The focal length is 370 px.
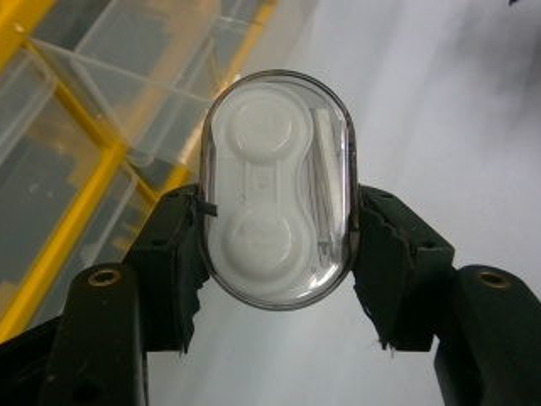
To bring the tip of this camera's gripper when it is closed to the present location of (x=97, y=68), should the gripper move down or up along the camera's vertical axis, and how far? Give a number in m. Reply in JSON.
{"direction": "up", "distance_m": 0.063}

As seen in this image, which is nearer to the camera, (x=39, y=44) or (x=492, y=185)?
(x=39, y=44)

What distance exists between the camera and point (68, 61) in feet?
0.458

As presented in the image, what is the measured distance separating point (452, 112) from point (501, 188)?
0.083 metres

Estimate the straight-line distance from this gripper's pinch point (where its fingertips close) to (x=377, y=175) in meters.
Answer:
0.241

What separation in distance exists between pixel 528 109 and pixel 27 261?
16.60 inches

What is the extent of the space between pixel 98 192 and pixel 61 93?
0.062 metres

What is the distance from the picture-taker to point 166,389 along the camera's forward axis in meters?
0.269

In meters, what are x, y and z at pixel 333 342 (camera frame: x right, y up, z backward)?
(0.047, -0.106, -0.282)

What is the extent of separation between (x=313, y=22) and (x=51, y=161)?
0.326 meters

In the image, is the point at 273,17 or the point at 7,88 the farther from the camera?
the point at 273,17

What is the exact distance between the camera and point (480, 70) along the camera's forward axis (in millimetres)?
375

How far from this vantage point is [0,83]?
127 mm

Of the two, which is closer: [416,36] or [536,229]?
[536,229]

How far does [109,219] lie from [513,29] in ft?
1.413

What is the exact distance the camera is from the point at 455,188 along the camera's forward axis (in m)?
0.328

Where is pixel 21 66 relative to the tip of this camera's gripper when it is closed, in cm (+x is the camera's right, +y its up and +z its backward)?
(-9.6, 6.0, -1.8)

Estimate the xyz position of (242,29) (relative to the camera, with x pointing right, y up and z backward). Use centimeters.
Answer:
(-2.7, 16.7, -35.2)

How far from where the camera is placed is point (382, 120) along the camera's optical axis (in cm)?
35.5

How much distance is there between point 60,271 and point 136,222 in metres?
0.088

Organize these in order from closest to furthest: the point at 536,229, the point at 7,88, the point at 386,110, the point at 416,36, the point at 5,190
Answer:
the point at 7,88
the point at 5,190
the point at 536,229
the point at 386,110
the point at 416,36

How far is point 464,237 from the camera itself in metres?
0.312

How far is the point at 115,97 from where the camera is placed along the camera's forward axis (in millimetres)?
164

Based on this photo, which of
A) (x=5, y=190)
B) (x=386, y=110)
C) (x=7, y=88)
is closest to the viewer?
(x=7, y=88)

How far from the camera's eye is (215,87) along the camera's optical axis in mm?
329

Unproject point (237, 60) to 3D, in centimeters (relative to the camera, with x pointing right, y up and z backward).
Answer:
(-3.2, 13.8, -35.2)

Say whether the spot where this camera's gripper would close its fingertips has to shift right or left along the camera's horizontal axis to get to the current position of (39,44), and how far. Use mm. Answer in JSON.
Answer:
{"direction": "left", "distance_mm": 90}
